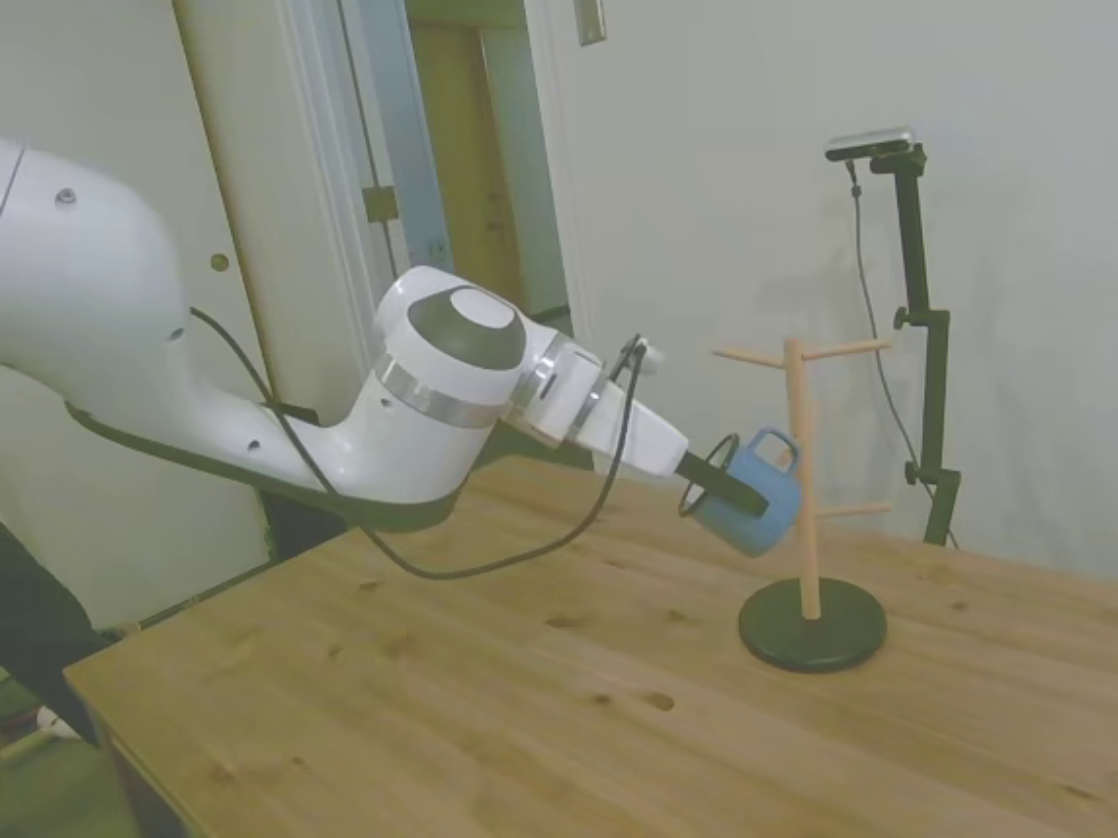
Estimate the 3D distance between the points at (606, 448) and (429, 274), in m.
0.203
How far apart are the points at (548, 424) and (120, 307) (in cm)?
27.1
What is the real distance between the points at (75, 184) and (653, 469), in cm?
37.4
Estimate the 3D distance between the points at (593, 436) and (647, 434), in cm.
3.9
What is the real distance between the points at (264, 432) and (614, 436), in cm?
23.1
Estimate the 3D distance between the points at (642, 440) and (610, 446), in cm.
2.3
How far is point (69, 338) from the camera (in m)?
0.382
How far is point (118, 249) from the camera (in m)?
0.383
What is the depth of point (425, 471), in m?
0.531
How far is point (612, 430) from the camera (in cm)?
55.0
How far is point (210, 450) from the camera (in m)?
0.468
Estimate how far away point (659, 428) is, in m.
0.550
